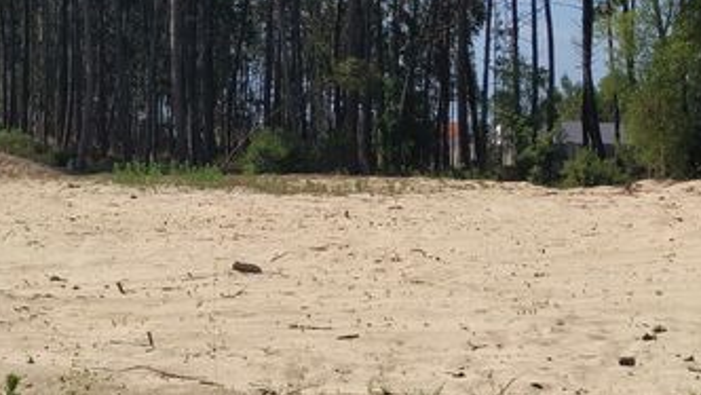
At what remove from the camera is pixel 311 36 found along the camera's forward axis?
65.1 m

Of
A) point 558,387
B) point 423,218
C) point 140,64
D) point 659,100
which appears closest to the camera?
point 558,387

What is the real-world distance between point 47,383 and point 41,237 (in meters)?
8.80

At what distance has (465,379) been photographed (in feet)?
30.0

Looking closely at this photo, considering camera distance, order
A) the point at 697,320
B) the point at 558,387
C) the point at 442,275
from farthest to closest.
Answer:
the point at 442,275, the point at 697,320, the point at 558,387

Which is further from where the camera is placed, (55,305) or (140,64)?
(140,64)

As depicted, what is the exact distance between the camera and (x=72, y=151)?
168 ft

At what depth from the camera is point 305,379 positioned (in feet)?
29.9

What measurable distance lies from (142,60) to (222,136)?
661cm

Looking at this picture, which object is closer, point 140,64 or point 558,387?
point 558,387

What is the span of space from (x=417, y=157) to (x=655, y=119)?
16579mm

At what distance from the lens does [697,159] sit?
33833mm

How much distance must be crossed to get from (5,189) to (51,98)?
136ft

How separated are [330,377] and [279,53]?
52071 millimetres

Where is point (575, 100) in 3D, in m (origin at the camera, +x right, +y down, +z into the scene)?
(10.18, -4.40, 56.25)

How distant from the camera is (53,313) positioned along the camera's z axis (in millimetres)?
11159

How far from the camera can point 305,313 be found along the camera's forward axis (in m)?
11.3

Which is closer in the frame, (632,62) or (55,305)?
(55,305)

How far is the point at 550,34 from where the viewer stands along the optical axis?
5433 centimetres

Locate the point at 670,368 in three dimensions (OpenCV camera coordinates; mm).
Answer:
(2428, 1303, 9433)

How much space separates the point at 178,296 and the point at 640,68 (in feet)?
83.4

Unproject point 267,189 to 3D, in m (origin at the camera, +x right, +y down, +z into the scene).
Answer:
(-2.11, -0.21, 30.67)

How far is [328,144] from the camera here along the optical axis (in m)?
46.5
